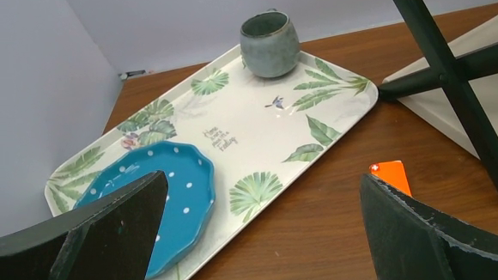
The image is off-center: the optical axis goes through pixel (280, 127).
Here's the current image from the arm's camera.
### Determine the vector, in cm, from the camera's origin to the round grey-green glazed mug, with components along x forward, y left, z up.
(50.6, 1.5, 12.7)

